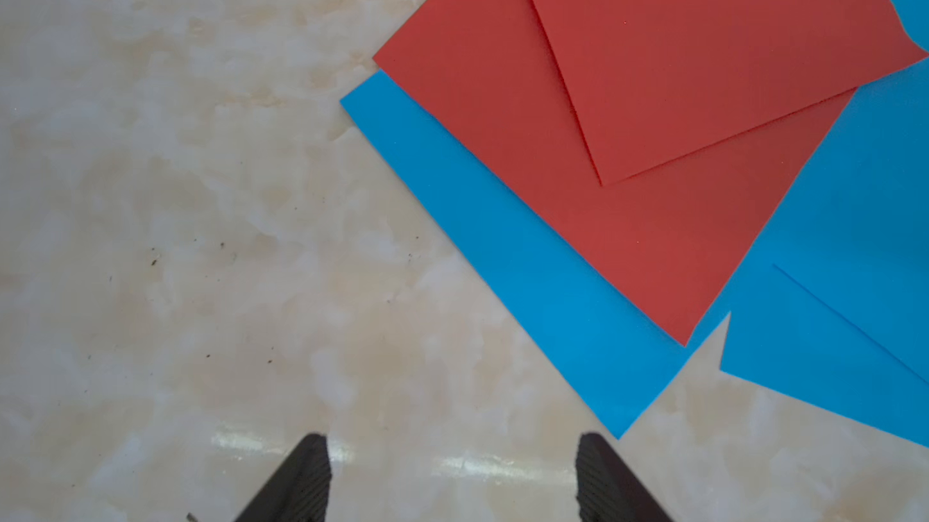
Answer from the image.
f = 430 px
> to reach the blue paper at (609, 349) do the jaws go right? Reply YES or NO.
YES
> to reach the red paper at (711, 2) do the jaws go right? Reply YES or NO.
YES
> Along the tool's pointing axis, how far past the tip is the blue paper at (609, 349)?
about 8.8 centimetres
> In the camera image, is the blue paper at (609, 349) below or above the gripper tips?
above
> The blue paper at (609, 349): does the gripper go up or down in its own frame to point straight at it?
down
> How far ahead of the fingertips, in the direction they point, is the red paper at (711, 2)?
about 18.7 centimetres
